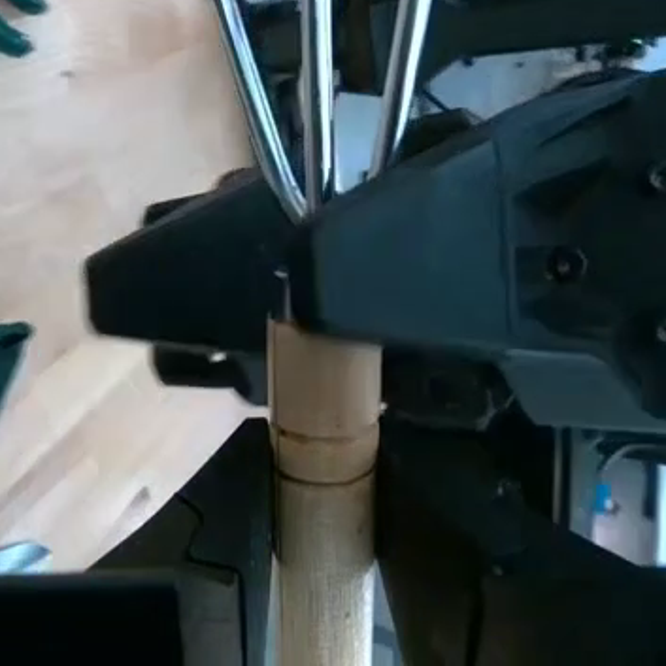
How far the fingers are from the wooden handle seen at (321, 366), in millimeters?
31
